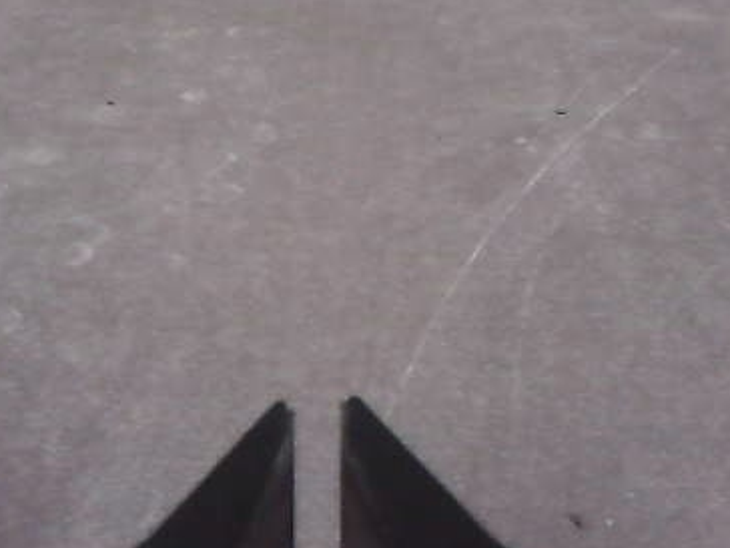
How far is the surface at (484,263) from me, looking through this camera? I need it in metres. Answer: 0.355
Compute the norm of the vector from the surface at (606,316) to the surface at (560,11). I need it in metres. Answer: 0.306
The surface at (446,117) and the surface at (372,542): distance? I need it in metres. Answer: 0.375
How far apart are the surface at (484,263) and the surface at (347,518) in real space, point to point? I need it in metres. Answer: 0.249
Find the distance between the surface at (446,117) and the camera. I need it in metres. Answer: 0.452
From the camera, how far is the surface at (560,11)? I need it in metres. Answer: 0.578
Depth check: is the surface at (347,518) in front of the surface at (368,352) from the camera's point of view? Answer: yes
